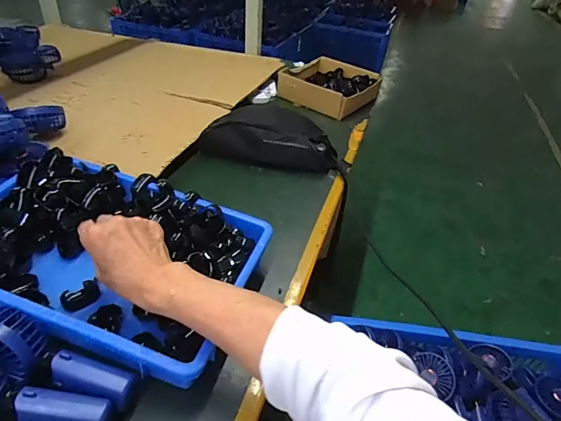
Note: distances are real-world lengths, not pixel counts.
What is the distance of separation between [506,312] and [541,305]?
4.82 inches

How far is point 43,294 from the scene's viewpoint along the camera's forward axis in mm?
460

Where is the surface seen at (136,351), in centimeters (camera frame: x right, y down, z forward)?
(-14.1, 13.8, 38.3)

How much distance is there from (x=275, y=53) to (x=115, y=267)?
2.402 m

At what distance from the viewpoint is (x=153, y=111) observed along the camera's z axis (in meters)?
0.843

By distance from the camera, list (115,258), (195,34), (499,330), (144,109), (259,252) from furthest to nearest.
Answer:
(195,34) → (499,330) → (144,109) → (259,252) → (115,258)

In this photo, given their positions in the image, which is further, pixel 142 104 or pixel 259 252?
pixel 142 104

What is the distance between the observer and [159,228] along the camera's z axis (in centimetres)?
44.2

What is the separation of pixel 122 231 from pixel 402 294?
1224 mm

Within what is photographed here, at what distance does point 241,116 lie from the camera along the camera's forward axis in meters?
0.762

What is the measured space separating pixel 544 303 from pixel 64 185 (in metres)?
1.600

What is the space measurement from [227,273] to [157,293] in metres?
0.125

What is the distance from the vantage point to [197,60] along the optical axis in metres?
1.137

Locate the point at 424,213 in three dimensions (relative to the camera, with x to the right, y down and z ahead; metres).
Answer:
(0.629, 0.013, 1.706)

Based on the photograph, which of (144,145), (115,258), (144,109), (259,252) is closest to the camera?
(115,258)

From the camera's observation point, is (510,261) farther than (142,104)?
Yes

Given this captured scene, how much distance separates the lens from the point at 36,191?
53.4 cm

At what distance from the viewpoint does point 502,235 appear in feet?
6.124

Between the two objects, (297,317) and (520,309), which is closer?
(297,317)

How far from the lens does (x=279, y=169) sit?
0.777 metres

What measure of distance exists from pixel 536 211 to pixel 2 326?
227.9cm

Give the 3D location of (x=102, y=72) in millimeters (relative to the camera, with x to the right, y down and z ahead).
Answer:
(-478, -371, 1048)

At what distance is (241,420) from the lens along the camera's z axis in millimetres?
403
